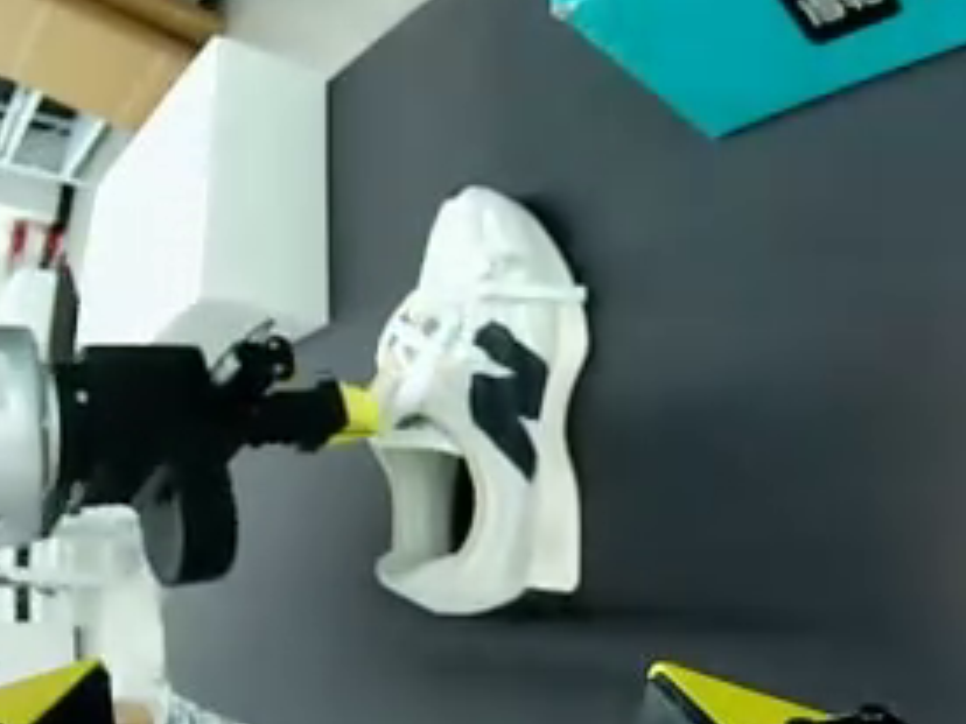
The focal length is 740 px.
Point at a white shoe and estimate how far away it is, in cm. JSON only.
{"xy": [484, 351], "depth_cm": 44.3}
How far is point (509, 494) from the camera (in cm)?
42.8
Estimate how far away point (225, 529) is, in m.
0.331
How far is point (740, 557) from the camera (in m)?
0.367
